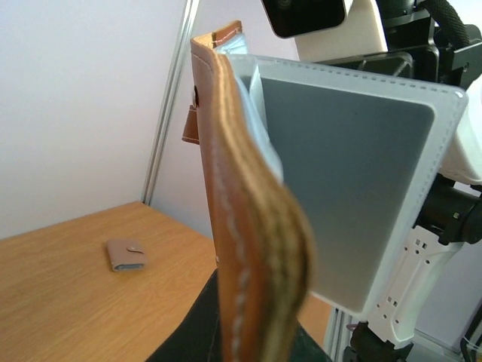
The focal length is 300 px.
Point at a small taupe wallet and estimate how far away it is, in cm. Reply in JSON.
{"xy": [126, 253], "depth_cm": 70.5}
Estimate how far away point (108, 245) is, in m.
0.712
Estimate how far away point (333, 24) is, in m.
0.156
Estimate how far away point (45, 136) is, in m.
0.660
